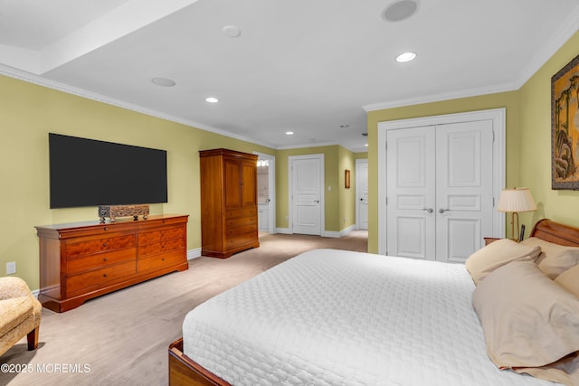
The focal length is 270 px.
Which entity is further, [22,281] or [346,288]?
[22,281]

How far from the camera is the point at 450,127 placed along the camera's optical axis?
3.58 m

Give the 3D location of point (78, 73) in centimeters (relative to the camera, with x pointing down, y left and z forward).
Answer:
(-126, 223, 281)

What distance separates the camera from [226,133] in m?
5.59

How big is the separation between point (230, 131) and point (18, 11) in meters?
3.58

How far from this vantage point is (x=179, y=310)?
265 cm

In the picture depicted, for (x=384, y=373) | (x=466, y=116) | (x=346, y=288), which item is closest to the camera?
(x=384, y=373)

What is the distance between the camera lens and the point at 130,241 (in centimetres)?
323

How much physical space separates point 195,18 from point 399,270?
93.3 inches

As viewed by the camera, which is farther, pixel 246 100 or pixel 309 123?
pixel 309 123

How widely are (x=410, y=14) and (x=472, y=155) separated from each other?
2318 mm

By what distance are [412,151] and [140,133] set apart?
3.97m

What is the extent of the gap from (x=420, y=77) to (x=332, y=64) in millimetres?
1102

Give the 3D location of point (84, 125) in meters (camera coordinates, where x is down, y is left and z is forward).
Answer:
(-0.84, 2.54, 3.30)

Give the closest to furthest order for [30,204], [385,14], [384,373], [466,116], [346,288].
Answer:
[384,373]
[346,288]
[385,14]
[30,204]
[466,116]

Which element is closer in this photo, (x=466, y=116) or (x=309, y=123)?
(x=466, y=116)

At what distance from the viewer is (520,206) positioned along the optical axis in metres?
2.40

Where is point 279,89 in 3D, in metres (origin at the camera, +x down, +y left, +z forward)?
(-1.30, 0.13, 3.34)

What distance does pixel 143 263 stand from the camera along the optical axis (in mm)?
3373

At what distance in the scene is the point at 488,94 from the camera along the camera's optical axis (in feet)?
11.1

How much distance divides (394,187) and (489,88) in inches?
65.7

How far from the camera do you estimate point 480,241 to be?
347 centimetres

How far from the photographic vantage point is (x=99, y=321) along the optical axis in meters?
2.42
